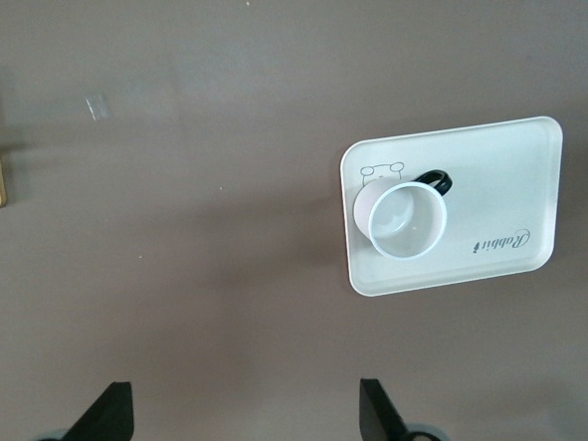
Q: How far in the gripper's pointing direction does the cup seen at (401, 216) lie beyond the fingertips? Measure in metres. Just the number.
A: 0.379
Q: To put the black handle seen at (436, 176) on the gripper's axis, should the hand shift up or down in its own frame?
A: up
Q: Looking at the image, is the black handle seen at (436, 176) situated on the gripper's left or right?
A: right
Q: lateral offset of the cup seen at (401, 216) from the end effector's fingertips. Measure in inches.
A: right 7.4
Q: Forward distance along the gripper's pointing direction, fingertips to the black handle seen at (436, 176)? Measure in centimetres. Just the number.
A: 34.1
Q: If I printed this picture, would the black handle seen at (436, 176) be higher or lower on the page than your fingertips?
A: higher
